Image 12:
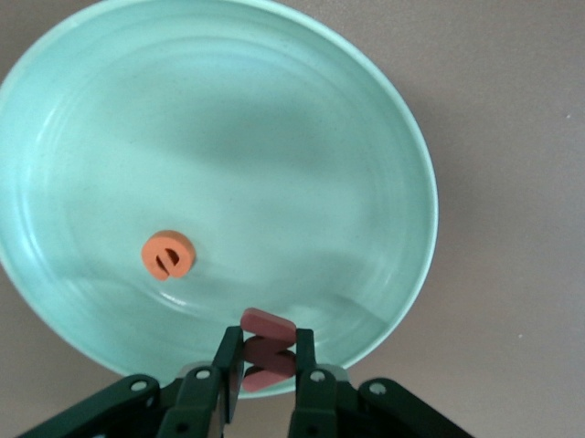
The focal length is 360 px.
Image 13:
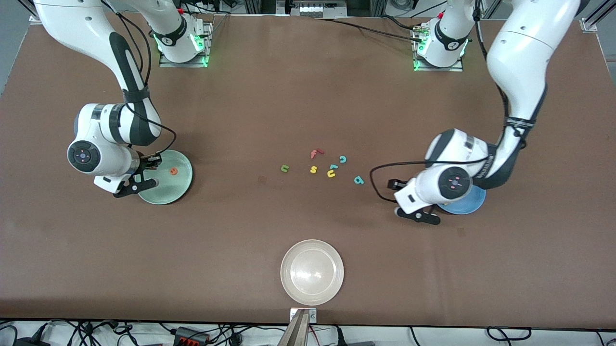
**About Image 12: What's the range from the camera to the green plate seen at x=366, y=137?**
About 0.156 m.

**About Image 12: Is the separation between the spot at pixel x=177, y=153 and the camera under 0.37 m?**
Yes.

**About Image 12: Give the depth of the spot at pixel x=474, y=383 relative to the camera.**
About 0.231 m.

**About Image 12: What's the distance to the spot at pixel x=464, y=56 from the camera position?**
About 0.151 m.

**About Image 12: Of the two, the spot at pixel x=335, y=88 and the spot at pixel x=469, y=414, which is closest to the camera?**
The spot at pixel x=335, y=88.

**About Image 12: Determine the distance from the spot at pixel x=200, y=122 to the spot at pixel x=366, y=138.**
About 0.075 m.

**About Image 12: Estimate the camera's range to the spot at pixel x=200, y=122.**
About 0.158 m.

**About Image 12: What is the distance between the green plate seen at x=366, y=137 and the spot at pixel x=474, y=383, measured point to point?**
About 0.185 m.

